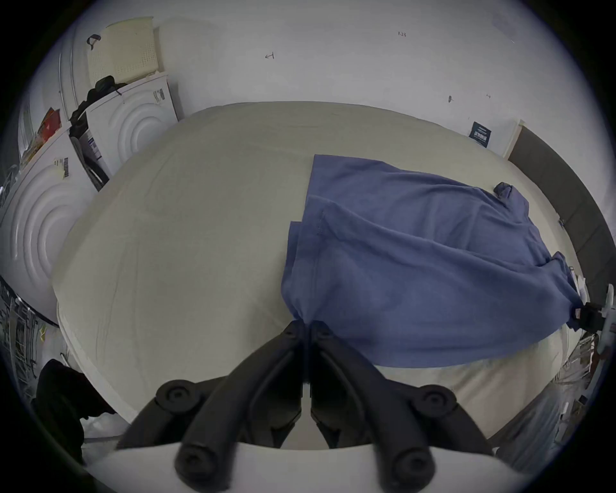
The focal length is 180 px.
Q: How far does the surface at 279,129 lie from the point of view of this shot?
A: In this image, the depth of the surface at 279,129 is roughly 41.0 cm.
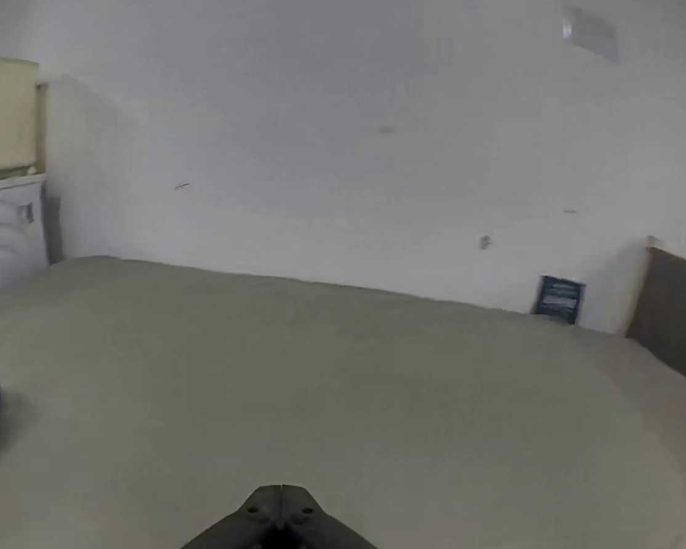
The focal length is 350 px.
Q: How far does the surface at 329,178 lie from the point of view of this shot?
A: In this image, the depth of the surface at 329,178 is roughly 102.3 cm.
